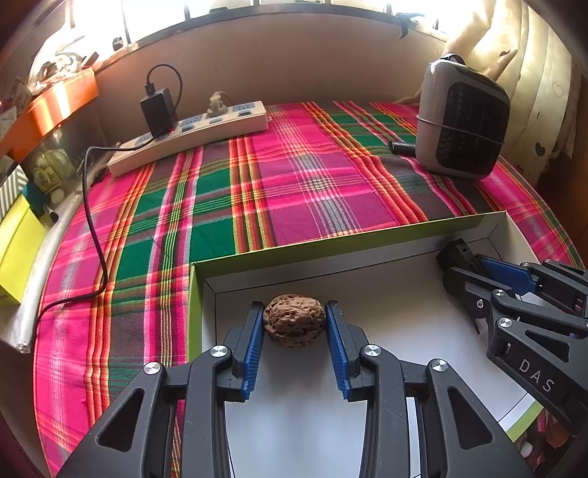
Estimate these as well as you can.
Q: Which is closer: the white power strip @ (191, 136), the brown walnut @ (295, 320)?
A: The brown walnut.
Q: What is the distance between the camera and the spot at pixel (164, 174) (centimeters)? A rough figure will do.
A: 24 centimeters.
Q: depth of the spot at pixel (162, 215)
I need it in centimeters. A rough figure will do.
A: 19 centimeters.
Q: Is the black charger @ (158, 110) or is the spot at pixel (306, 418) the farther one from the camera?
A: The black charger @ (158, 110).
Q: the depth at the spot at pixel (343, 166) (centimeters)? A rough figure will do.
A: 22 centimeters.
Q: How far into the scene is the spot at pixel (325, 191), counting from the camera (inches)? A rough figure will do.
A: 8 inches.
